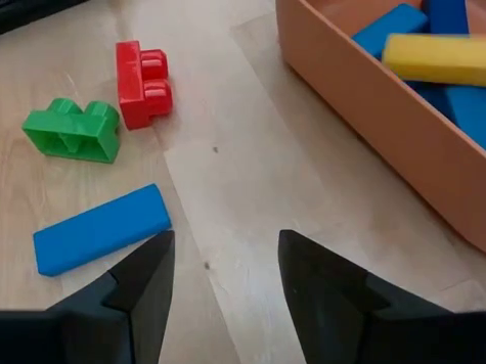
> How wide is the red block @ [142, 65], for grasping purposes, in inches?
1.4 inches
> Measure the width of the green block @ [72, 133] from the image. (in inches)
1.7 inches
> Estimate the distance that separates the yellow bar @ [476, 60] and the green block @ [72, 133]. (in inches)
10.0 inches
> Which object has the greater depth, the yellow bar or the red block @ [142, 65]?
the red block
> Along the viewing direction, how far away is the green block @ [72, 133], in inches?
9.0 inches
